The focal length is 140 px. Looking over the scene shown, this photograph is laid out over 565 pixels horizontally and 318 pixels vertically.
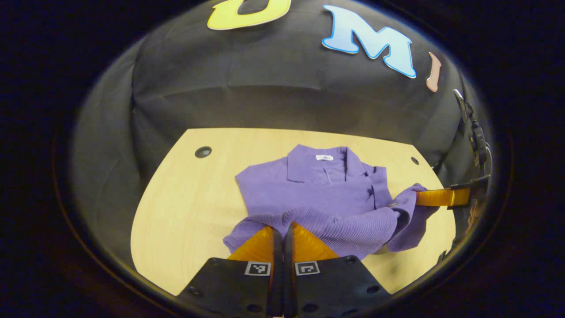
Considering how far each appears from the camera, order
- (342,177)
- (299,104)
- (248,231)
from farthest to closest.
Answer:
(299,104) → (342,177) → (248,231)

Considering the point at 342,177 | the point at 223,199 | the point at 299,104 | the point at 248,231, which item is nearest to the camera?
the point at 248,231

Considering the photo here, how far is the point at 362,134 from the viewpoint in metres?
0.536

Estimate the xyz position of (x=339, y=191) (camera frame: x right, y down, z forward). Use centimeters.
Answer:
(13.8, 7.8, 31.3)

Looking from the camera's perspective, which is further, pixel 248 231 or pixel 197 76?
pixel 197 76

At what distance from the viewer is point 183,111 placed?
47.9cm

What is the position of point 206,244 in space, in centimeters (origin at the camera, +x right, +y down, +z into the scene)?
(-14.5, 18.1, 20.0)

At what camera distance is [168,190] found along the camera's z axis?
27.7cm

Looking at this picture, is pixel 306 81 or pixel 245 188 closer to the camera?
pixel 245 188

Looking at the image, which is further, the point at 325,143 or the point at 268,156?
the point at 325,143

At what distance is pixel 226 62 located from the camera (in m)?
0.345

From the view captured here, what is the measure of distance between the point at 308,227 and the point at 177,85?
0.702m

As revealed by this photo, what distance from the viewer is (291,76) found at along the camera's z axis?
0.377 meters

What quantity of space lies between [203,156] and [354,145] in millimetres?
537

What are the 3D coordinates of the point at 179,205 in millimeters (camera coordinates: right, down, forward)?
(-241, 114, 254)

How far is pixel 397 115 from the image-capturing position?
435 mm

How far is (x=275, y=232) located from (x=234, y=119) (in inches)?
19.32

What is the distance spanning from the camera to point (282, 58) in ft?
1.105

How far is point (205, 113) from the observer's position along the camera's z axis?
483 millimetres

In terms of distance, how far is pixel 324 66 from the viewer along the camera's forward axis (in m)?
0.335

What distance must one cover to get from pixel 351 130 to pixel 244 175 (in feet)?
1.529

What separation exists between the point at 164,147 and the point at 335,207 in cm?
92.6

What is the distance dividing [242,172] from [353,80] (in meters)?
0.484
